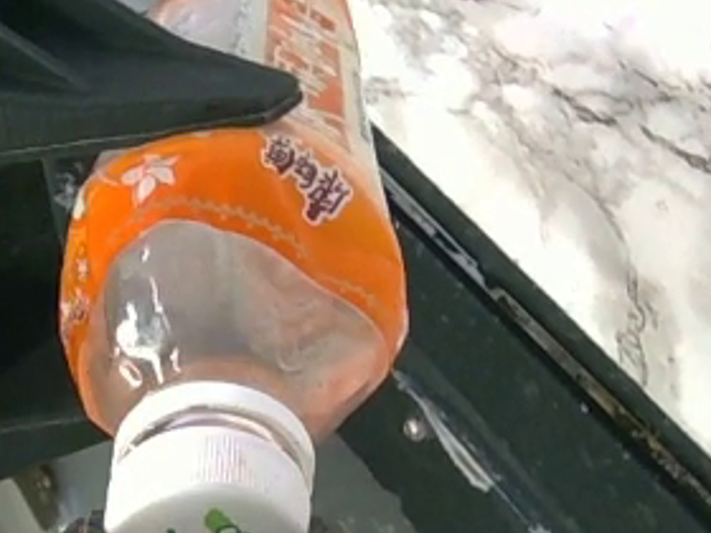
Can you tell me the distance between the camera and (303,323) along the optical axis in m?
0.167

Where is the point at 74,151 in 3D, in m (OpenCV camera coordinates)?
(-0.052, -0.021, 0.184)

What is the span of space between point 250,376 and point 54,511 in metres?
0.814

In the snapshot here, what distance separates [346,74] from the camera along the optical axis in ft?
0.767

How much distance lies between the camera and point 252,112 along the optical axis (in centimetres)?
18.4

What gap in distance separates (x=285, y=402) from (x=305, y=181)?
0.131ft

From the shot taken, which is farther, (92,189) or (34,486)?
(34,486)

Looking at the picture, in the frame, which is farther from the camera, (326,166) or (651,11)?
(651,11)

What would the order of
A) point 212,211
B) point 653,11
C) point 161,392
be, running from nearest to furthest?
1. point 161,392
2. point 212,211
3. point 653,11

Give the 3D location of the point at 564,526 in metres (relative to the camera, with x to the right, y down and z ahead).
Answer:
(0.088, 0.109, 0.416)

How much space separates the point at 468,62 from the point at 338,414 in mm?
272

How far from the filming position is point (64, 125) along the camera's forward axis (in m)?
0.180

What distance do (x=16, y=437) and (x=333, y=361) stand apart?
85 millimetres

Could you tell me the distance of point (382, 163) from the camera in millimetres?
472

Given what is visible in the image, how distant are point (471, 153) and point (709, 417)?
5.67 inches

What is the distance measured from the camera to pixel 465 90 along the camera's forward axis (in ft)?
1.396

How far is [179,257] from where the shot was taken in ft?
0.533

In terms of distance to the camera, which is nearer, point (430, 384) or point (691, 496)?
point (691, 496)

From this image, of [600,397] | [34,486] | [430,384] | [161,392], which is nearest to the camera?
[161,392]

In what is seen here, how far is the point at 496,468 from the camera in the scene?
444 millimetres

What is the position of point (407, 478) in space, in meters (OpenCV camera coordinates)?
(0.026, 0.105, 0.487)

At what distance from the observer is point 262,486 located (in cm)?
12.9

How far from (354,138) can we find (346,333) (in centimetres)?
5.0
